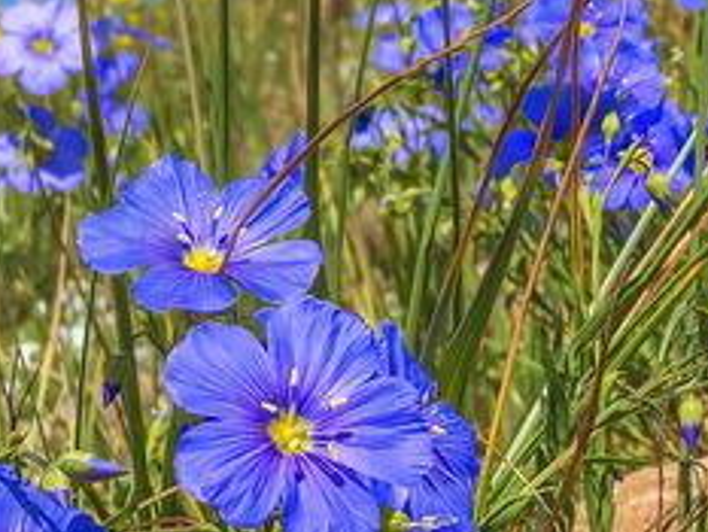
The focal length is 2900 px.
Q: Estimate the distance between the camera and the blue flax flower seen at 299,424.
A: 36.0 cm
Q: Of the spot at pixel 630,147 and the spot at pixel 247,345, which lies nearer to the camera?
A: the spot at pixel 247,345
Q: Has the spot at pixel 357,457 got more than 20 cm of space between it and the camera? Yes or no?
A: yes
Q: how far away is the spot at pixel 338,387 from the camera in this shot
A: 35.8 cm
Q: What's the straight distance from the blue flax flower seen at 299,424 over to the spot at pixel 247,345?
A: 1.2 cm
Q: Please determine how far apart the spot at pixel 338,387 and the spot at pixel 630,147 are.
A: 12.4 cm
